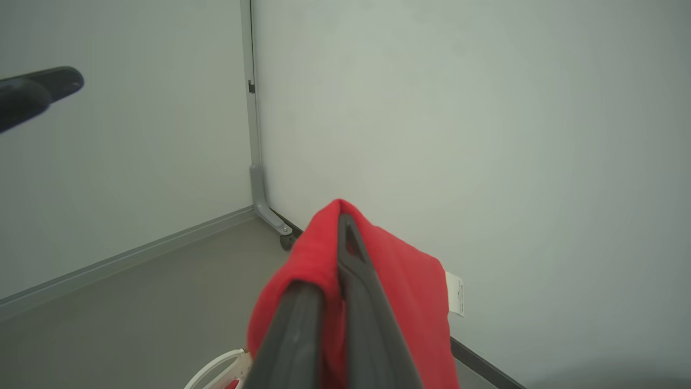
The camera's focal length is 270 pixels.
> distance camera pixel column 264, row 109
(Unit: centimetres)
87.2 centimetres
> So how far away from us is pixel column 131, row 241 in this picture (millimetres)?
706 millimetres
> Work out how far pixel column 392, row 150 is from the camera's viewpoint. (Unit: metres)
0.578 metres
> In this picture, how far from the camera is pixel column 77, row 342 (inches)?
21.4 inches
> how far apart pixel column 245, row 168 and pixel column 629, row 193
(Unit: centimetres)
88.4 centimetres
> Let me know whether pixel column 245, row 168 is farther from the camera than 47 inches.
no
